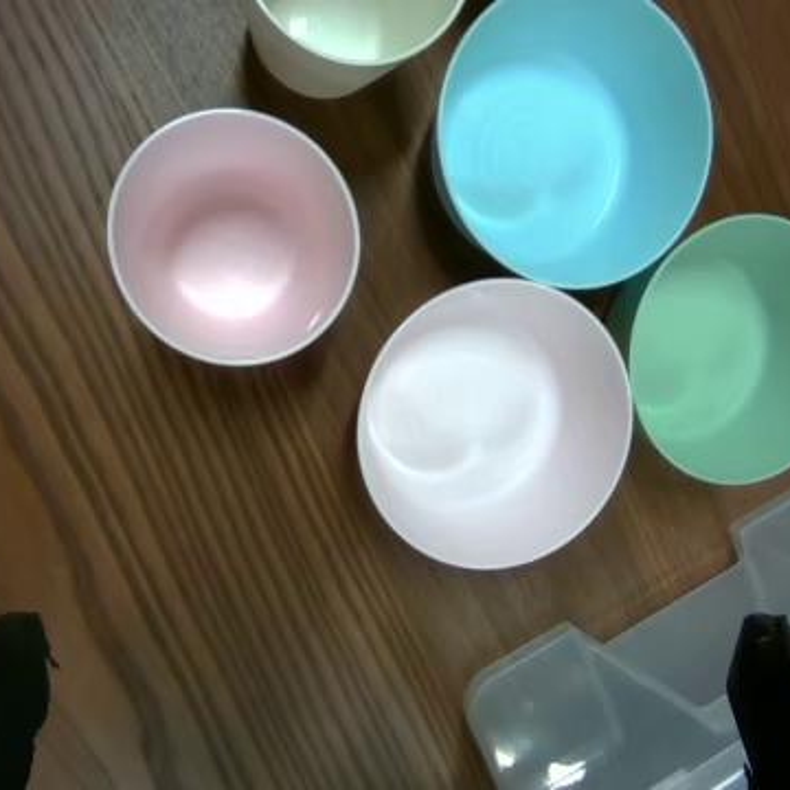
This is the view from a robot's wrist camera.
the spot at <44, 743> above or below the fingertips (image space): below
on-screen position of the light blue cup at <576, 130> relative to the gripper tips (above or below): above
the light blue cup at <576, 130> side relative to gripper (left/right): right
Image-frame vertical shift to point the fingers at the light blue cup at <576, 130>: up
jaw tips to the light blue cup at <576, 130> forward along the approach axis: 0.274m
